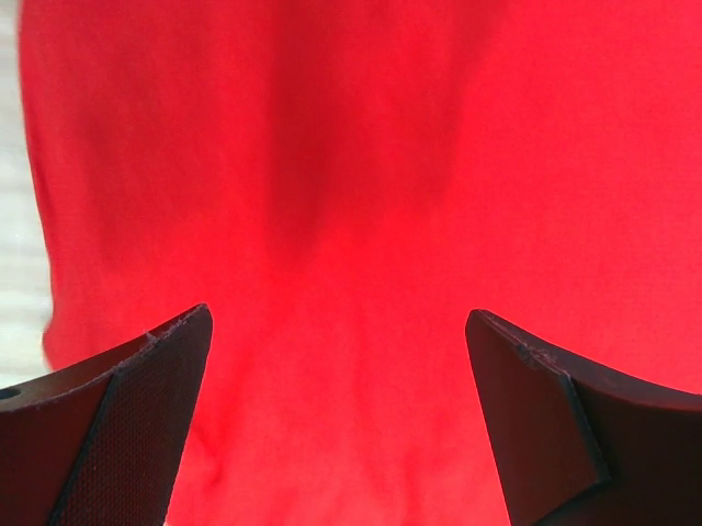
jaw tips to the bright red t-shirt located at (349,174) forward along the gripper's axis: 2.7 inches
